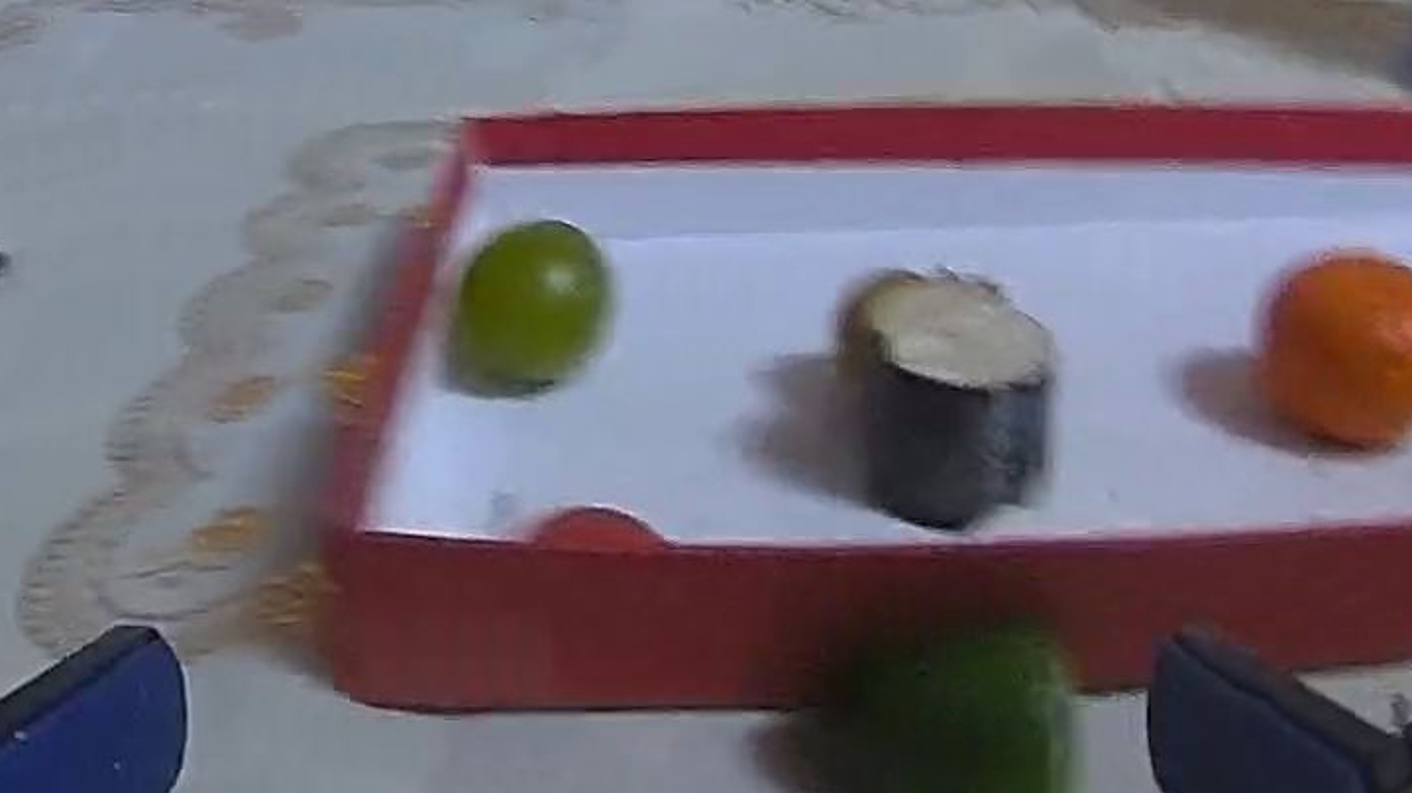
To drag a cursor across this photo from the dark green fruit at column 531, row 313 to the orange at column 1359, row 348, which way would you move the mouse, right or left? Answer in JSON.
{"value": "right"}
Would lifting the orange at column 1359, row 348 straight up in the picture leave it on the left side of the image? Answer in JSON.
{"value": "no"}
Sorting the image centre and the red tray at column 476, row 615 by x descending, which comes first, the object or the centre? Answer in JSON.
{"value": "the centre"}
